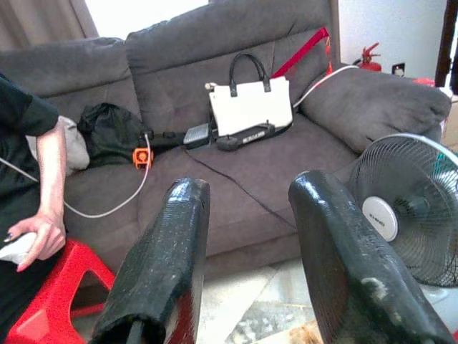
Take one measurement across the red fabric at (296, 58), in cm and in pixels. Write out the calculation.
Actual size ≈ 25.8 cm
Opposite edges: (277, 77), (326, 30)
Apparent size = √((326 - 277)² + (77 - 30)²) = 68 px
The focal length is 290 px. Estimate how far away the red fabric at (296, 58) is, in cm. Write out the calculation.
Distance = focal length × actual size / apparent size = 290 × 25.8 / 68 = 110.0 cm
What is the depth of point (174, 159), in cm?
101.7
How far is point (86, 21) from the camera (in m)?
1.330
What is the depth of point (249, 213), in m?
0.833
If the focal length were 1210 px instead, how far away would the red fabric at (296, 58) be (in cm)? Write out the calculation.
Distance = focal length × actual size / apparent size = 1210 × 25.8 / 68 = 459.1 cm
